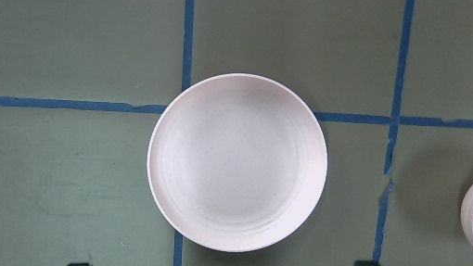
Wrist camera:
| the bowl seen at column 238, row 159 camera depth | 498 mm |
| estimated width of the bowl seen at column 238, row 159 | 197 mm |
